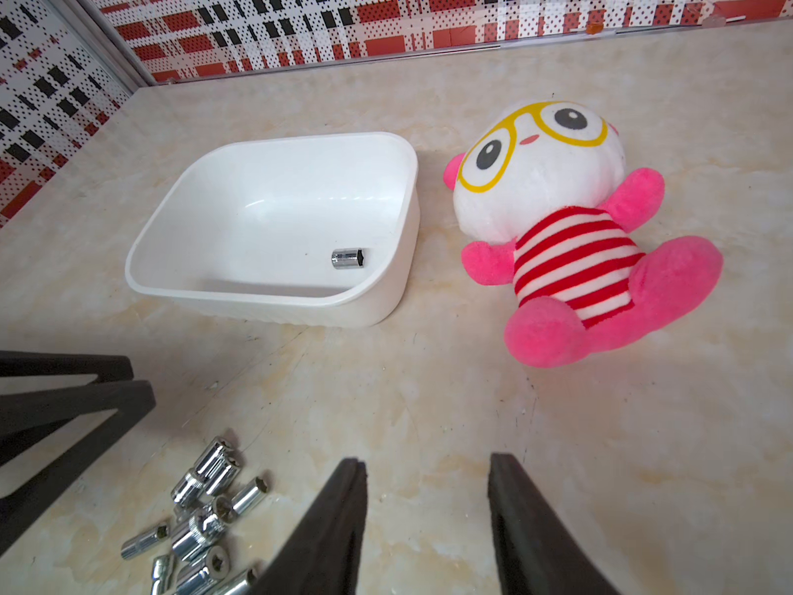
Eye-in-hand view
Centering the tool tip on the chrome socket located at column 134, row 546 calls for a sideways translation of 19.6 centimetres left.
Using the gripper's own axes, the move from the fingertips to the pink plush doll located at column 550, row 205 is 7.9 centimetres right, 4.1 centimetres up and 14.7 centimetres forward.
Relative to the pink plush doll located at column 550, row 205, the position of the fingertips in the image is lower.
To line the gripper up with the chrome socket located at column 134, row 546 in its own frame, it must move 15.6 centimetres down.
